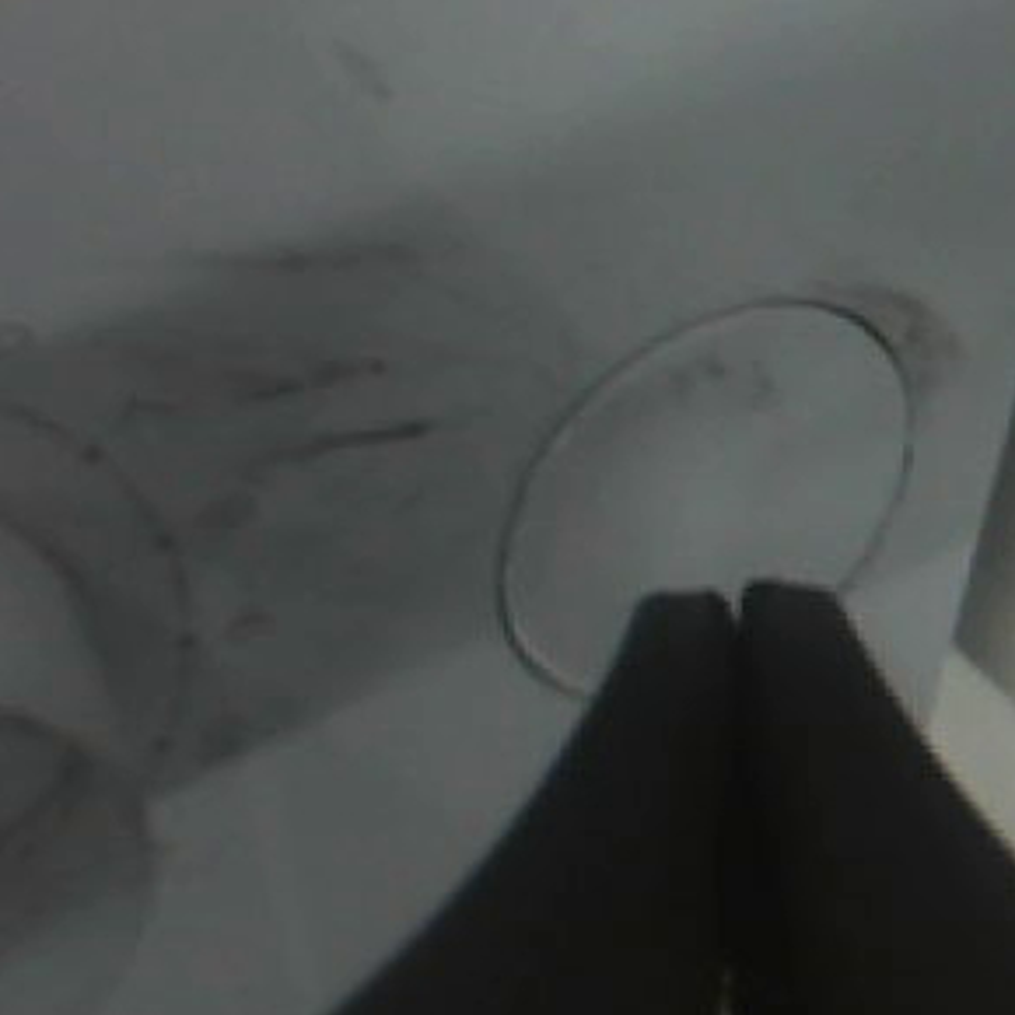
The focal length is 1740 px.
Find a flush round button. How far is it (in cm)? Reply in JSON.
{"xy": [736, 456], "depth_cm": 12.8}
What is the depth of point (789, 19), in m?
0.11
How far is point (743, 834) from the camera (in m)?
0.10
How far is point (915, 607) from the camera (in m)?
0.15
